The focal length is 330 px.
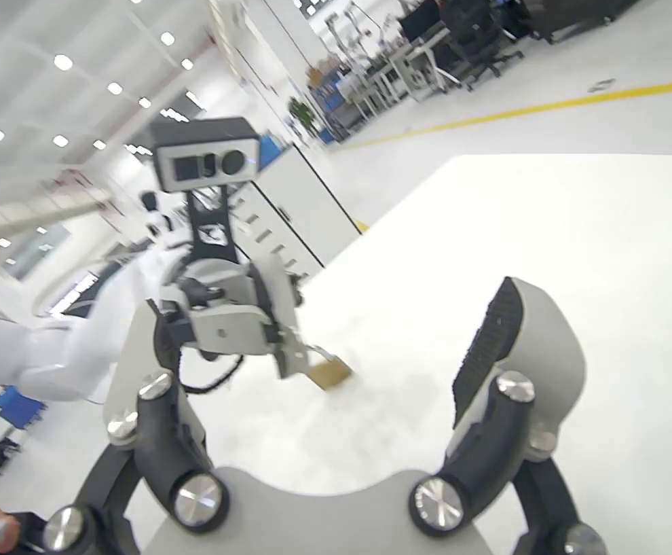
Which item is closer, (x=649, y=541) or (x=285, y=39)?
(x=649, y=541)

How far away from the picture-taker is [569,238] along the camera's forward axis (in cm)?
32.0

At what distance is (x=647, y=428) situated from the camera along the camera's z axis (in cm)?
17.6

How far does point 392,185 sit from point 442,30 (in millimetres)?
2388

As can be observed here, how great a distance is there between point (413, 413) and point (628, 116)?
6.921 feet

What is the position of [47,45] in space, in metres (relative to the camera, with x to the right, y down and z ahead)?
(-3.238, -2.636, 3.177)

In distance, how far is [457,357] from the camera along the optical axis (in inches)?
11.75

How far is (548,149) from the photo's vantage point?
1864 millimetres

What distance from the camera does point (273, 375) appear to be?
1.599 feet

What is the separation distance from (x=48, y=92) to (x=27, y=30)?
1046 mm

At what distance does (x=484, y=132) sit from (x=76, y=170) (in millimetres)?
6265

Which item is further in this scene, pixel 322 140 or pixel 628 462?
pixel 322 140

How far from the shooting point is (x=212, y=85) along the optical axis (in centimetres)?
564.7

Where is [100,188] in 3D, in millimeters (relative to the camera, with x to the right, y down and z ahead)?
(-4129, -1595, 5334)

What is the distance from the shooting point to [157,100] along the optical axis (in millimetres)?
5399

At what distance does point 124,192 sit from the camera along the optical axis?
17.798ft

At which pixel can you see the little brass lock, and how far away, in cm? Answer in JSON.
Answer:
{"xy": [334, 370], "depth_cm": 37.2}
